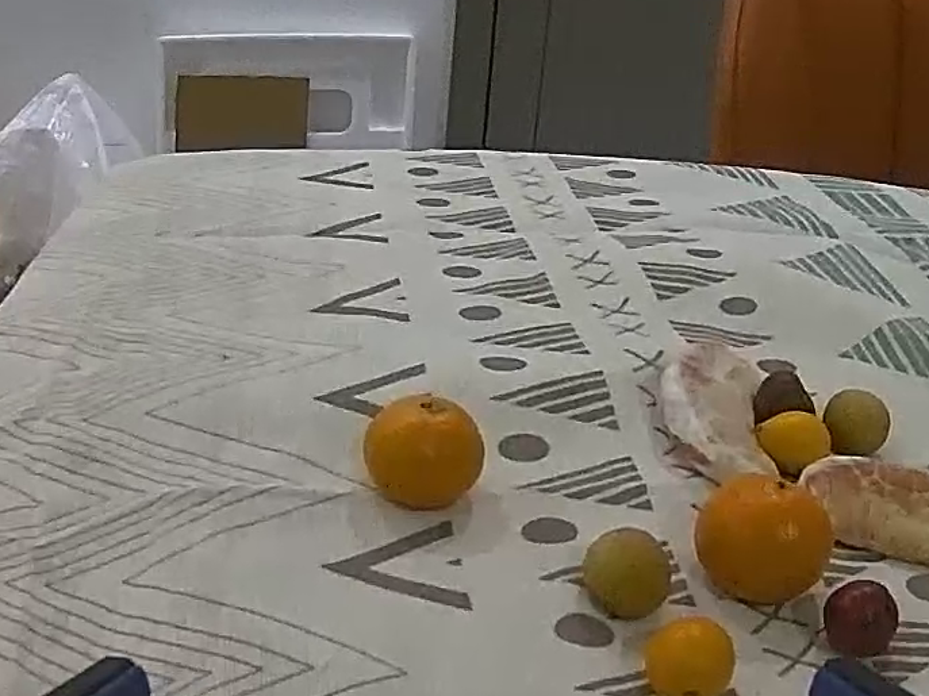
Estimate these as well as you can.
Question: How wide must the gripper open to fit around the small orange fruit at 423,449?
Answer: Roughly 40 millimeters.

Question: Distance from camera: which is greater, the dark brown fruit at 783,395 or the small orange fruit at 423,449?
Answer: The dark brown fruit.

